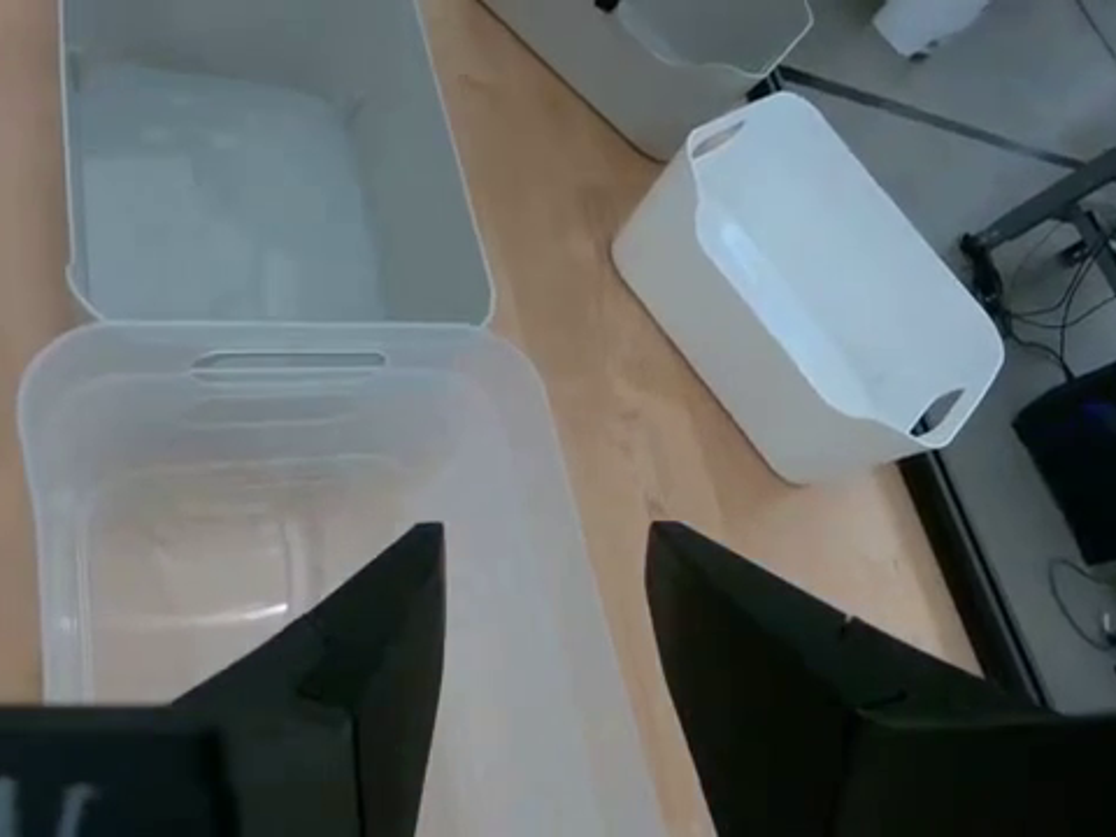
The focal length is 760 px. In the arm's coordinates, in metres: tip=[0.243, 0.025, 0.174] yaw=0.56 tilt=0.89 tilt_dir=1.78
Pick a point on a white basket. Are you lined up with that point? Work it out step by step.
White basket: at (824, 322)
Spot straight below the gripper: (302, 690)
Error right in the picture ≈ 0.306 m
Error up in the picture ≈ 0.236 m
Picture right, in the arm's axes = (cos(yaw), sin(yaw)) = (cos(0.56), sin(0.56)) = (0.847, 0.531)
Picture up, in the arm's axes = (-sin(yaw), cos(yaw)) = (-0.531, 0.847)
Move = error right * picture right + error up * picture up = 0.306 * (0.847, 0.531) + 0.236 * (-0.531, 0.847) = (0.134, 0.362) m
Target = tip + move = (0.243, 0.025) + (0.134, 0.362) = (0.377, 0.387) m
Length of the move = sqrt(0.134^2 + 0.362^2) = 0.386 m
Lined up (within 0.02 m)? 0.386 >= 0.02, so no
